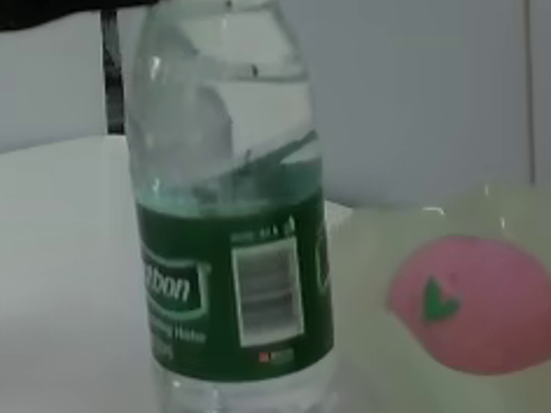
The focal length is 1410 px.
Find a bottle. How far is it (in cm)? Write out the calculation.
Position in the image: (222, 145)
Edge pixels: (141, 232), (324, 211)
Size in the image = √((324 − 141)² + (232 − 211)²) = 184 px
Real size ≈ 5.9 cm
Distance from the camera = focal length × real size ÷ size in the image = 1410 × 5.9 ÷ 184 = 45.2 cm
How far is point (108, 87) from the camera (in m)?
1.050
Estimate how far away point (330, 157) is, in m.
0.851
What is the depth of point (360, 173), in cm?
82.7
